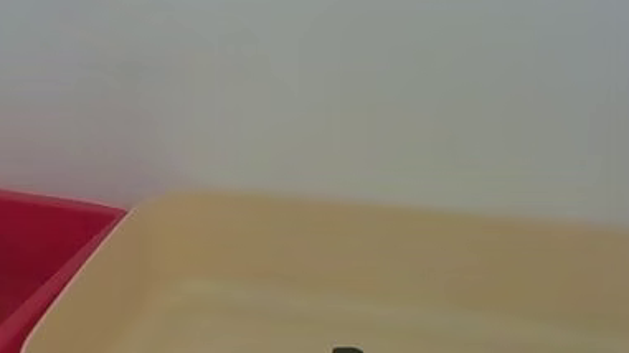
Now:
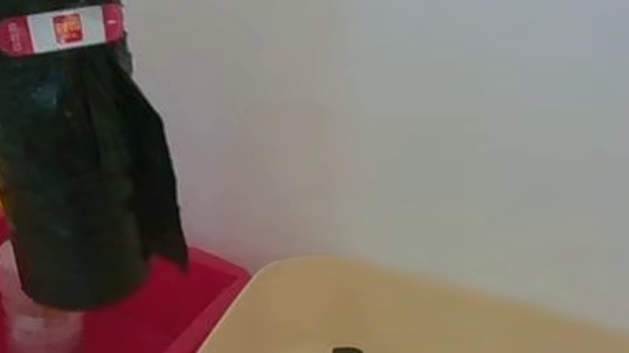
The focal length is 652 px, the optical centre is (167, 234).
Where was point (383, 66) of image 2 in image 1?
[209, 16]
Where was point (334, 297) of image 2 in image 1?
[205, 226]
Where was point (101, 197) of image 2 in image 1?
moved
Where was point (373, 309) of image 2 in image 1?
[239, 231]
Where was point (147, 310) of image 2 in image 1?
[44, 267]
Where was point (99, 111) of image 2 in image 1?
moved
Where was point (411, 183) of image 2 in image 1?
[250, 114]
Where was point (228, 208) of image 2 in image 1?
[103, 165]
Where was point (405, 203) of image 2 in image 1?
[248, 132]
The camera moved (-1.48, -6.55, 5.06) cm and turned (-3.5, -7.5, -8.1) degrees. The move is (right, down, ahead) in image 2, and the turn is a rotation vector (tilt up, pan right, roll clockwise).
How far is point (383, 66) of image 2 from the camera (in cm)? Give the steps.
In image 1: (209, 16)
Lens distortion: small
Corrected for the turn = (209, 16) rotated by (3.5, 7.5, 8.1) degrees = (332, -20)
Disparity in y = -20 - 66 = -86 px
Pixels from centre = -20 - 234 = -254 px
Depth = (focal length * move down - pixels from centre * move ahead) / disparity = (652 * (-6.55) - (-254) * 5.06) / (-86) = (-4270.6 - (-1285.24)) / (-86) = -2985.36 / (-86) = 34.7 cm
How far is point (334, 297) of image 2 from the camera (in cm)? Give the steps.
In image 1: (205, 226)
Lens distortion: small
Corrected for the turn = (205, 226) rotated by (3.5, 7.5, 8.1) degrees = (295, 197)
Disparity in y = 197 - 297 = -100 px
Pixels from centre = 197 - 234 = -37 px
Depth = (focal length * move down - pixels from centre * move ahead) / disparity = (652 * (-6.55) - (-37) * 5.06) / (-100) = (-4270.6 - (-187.22)) / (-100) = -4083.38 / (-100) = 40.8 cm
